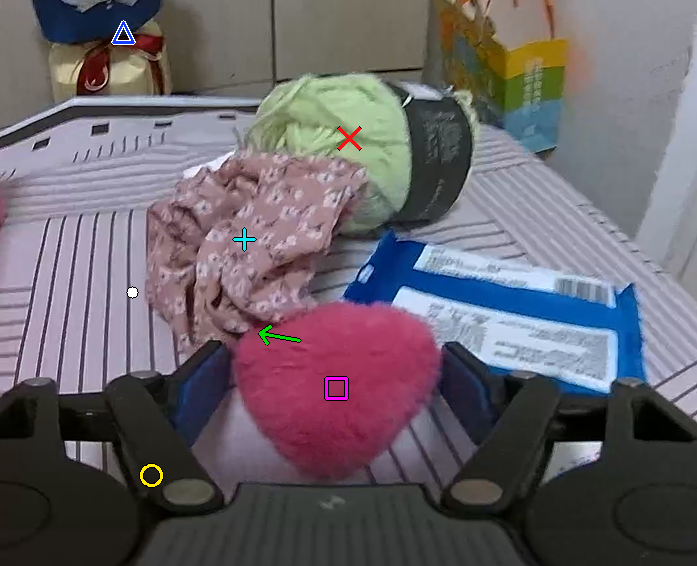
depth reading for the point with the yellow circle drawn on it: 67 mm
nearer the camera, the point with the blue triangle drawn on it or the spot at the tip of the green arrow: The spot at the tip of the green arrow
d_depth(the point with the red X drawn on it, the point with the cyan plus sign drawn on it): 42 mm
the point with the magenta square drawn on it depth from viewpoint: 147 mm
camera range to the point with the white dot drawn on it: 215 mm
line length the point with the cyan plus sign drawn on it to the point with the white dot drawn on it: 84 mm
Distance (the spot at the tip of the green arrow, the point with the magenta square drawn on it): 32 mm
